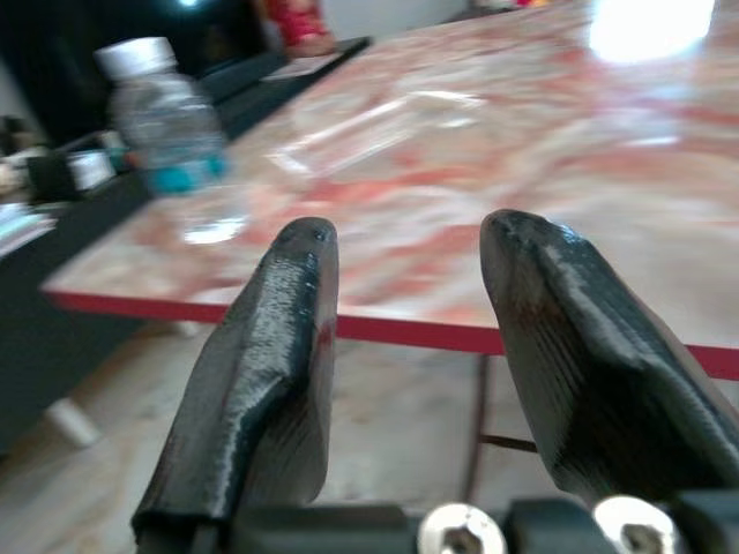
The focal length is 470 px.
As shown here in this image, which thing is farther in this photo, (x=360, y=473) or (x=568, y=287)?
(x=360, y=473)

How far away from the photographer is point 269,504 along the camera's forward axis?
0.210 ft

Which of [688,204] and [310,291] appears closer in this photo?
[310,291]

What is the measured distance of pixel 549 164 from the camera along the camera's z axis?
13.62 inches

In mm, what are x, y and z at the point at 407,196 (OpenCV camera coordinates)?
(29, -59, 352)

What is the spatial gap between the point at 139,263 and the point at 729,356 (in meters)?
0.38

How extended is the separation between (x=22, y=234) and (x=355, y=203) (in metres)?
0.73

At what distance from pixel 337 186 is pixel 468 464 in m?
0.62

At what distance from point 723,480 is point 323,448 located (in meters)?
0.05

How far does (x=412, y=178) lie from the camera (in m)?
0.38

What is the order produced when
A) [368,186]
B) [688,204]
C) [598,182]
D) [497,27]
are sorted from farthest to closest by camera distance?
1. [497,27]
2. [368,186]
3. [598,182]
4. [688,204]

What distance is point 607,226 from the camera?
26.4 cm

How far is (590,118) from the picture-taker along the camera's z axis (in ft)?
1.31

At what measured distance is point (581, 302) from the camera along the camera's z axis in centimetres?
6.4

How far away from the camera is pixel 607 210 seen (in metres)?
0.28

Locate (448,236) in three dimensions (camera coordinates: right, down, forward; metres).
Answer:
(0.050, -0.024, 0.293)

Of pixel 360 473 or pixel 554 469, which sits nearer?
pixel 554 469

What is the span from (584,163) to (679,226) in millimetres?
103

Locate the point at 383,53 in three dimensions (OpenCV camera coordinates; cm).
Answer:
(2.8, -39.5, 82.9)

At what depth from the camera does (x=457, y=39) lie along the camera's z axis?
81.2cm

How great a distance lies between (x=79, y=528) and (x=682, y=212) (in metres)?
1.08

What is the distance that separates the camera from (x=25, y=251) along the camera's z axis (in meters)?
0.80

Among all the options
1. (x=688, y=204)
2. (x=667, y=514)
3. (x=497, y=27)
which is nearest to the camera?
(x=667, y=514)
